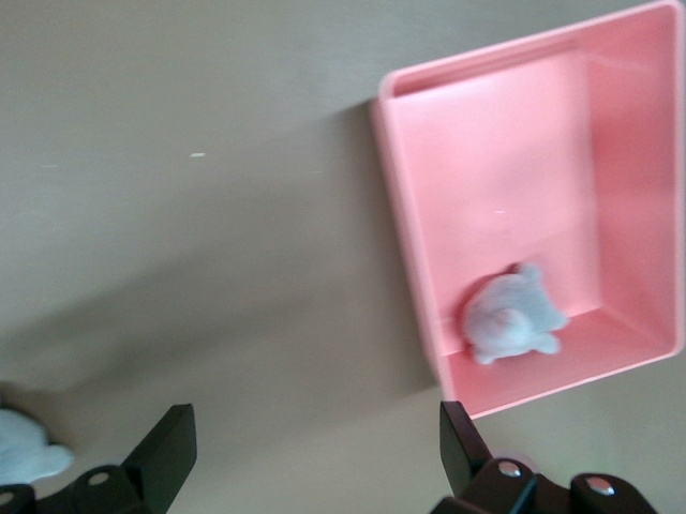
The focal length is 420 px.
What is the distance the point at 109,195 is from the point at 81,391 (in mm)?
216

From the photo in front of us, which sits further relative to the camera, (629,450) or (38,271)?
(629,450)

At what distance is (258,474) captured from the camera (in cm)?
49.7

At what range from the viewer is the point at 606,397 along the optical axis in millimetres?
537

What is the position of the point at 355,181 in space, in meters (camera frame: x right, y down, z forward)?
(0.010, -0.077, 0.414)

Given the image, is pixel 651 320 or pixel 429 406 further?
pixel 429 406

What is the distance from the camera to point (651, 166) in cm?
37.6

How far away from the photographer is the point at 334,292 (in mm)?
444

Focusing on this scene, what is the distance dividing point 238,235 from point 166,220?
0.227 feet

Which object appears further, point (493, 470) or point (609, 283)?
point (609, 283)

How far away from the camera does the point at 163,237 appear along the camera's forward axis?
1.327 feet

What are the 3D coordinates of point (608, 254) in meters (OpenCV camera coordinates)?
(0.295, -0.005, 0.461)

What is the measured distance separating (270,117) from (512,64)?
23.7cm

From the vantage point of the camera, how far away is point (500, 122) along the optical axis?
0.417 m

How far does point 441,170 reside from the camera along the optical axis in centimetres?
42.4

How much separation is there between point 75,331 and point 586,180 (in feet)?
1.840

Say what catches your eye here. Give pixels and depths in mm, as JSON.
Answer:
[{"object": "pale plush", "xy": [512, 315], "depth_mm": 402}, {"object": "pink bin", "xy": [632, 194], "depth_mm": 404}]

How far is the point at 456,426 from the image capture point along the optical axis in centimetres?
12.7
